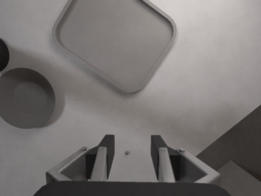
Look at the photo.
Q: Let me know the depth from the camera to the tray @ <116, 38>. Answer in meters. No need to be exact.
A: Maybe 0.30 m.
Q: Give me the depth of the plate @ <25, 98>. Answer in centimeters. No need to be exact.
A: Looks like 31 cm.
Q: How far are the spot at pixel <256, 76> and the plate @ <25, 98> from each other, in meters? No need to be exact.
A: It comes to 0.57 m.
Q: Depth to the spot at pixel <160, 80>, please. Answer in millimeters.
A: It's roughly 314 mm from the lens.
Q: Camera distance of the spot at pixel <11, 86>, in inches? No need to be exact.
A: It's 12 in away.
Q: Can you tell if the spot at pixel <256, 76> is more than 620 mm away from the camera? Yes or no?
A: no
